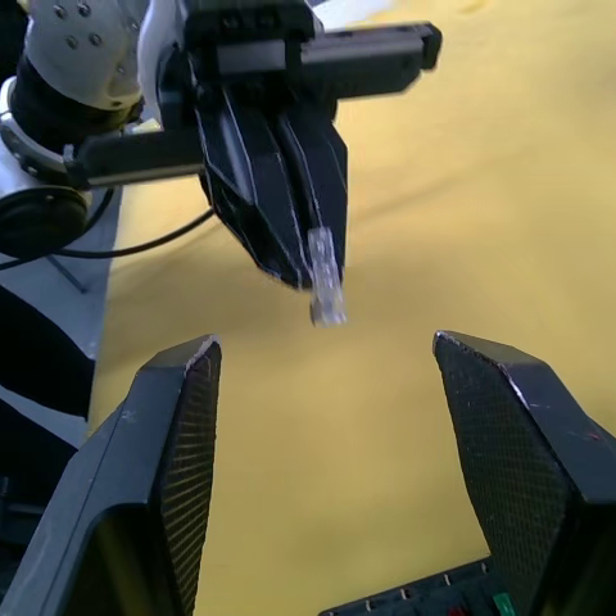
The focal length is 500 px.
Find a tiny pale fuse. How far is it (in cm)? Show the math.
Pixel: (326, 277)
Opposite edges: (325, 227), (328, 325)
Size in pixels = sqrt((328 - 325)**2 + (325 - 227)**2) = 98 px
True size ~ 2.2 cm
Depth = focal length * true size / size in pixels = 500 * 2.2 / 98 = 11.2 cm
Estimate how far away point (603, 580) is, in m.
0.058
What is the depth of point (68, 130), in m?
0.267
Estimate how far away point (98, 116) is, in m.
0.261
